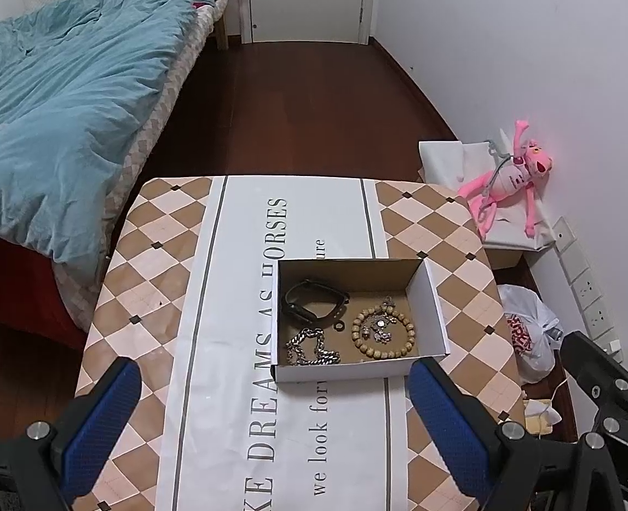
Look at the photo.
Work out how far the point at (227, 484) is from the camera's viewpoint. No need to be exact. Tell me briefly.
The camera sees the point at (227, 484) at a depth of 28 centimeters.
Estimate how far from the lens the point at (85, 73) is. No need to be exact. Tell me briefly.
From the viewpoint of this photo, the point at (85, 73) is 57 centimeters away.
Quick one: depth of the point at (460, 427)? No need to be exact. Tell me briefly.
The distance from the camera to the point at (460, 427) is 8 centimeters.
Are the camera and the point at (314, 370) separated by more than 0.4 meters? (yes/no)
No
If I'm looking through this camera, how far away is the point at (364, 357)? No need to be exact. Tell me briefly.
Seen from the camera, the point at (364, 357) lies at a depth of 38 centimeters.
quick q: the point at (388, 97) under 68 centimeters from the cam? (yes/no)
No
